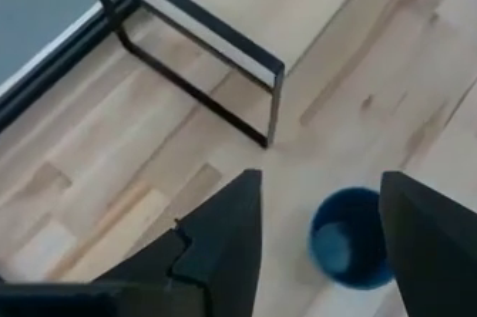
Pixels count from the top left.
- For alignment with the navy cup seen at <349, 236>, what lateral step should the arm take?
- right: 0.055 m
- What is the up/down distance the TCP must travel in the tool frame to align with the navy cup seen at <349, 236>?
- down: 0.215 m
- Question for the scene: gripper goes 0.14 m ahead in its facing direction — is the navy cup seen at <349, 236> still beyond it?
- yes
